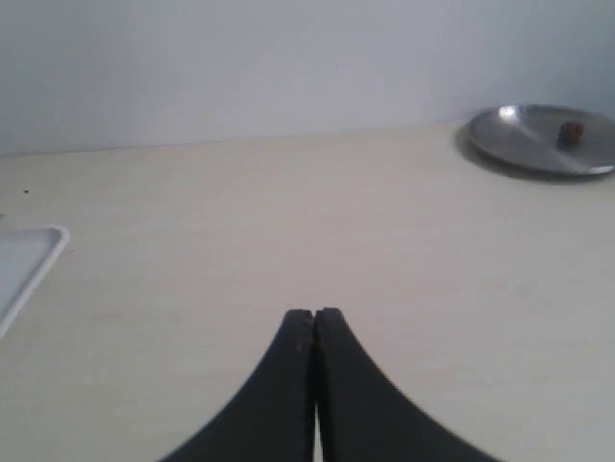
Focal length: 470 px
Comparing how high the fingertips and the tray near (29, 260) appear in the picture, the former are lower.
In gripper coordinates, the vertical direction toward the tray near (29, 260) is down.
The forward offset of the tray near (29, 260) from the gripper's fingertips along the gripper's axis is 30.6 cm.
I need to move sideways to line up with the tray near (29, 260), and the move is 25.7 cm to the left.
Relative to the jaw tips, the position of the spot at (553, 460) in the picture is lower.
